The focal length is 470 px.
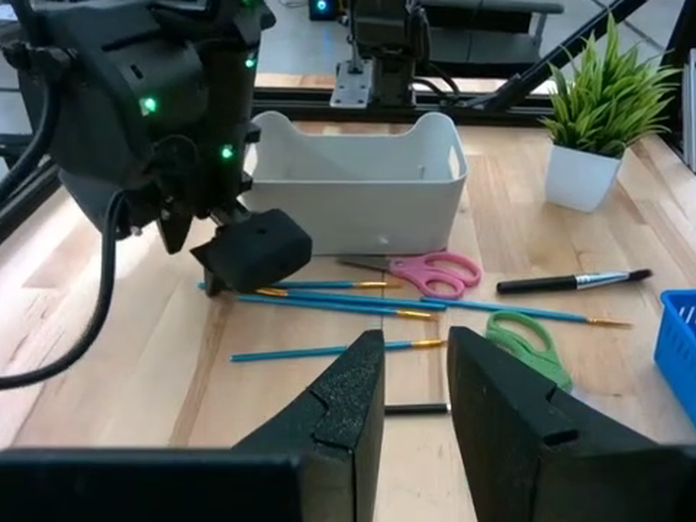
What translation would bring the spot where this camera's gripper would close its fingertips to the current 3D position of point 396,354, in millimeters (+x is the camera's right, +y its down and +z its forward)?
(20, 48, 235)

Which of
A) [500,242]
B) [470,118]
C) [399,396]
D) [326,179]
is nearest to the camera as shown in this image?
[399,396]

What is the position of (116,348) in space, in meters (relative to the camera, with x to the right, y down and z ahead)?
(-0.171, 0.065, 0.356)

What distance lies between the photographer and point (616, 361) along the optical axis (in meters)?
0.331

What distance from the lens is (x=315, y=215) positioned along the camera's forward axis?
0.402 meters

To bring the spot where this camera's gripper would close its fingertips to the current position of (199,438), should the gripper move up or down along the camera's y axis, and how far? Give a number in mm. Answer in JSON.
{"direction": "down", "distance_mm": 91}

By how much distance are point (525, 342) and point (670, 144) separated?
1.462 ft

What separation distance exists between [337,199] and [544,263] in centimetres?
19.7

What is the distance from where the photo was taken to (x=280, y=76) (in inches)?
30.63

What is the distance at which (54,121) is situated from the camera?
8.67 inches

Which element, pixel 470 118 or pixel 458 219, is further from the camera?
pixel 470 118

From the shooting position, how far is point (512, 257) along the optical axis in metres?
0.426

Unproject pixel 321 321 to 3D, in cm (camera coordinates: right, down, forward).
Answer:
(-2.1, 4.7, 37.1)

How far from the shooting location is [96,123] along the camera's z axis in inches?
8.50

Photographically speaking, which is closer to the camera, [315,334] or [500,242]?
[315,334]

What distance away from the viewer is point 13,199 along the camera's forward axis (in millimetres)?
490

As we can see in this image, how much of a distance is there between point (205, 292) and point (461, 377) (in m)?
0.340

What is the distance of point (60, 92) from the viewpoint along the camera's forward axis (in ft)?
0.703

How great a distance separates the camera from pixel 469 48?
1.064 metres

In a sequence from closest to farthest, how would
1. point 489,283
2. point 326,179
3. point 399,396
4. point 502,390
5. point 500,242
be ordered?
point 502,390
point 399,396
point 489,283
point 500,242
point 326,179

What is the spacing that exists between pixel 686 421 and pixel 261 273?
0.969 ft

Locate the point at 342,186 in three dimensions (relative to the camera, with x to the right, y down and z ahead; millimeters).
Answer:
(-3, -59, 376)

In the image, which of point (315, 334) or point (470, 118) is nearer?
point (315, 334)

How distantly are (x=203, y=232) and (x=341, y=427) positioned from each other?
0.425 m

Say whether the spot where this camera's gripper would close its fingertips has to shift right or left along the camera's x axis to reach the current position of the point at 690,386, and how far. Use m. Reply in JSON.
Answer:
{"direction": "right", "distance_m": 0.204}

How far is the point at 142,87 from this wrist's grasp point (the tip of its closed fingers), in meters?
0.175

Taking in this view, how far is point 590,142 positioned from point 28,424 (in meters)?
0.496
